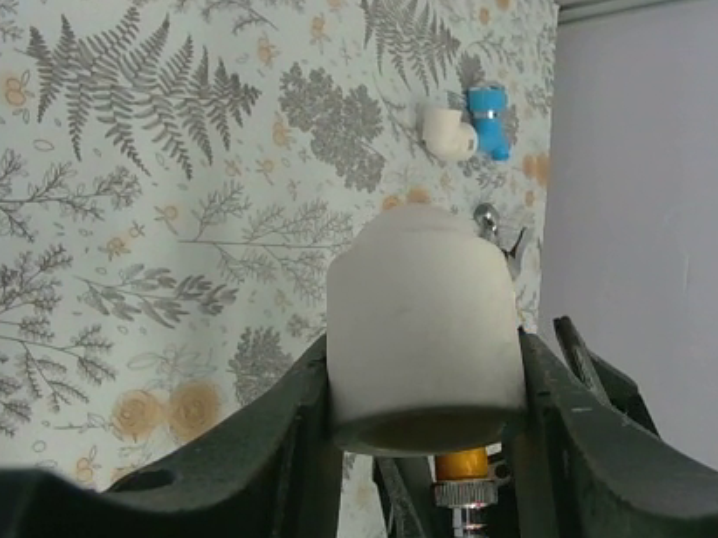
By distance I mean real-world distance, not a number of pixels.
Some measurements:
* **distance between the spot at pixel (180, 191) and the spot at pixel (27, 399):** 14.8 centimetres
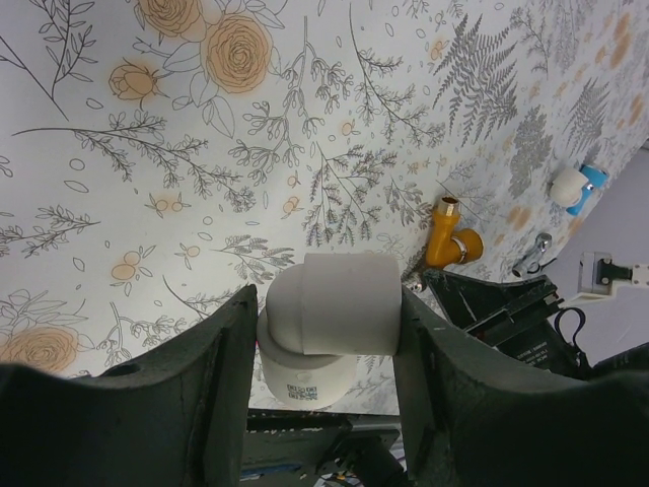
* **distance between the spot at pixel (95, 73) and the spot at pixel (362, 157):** 18.5 centimetres
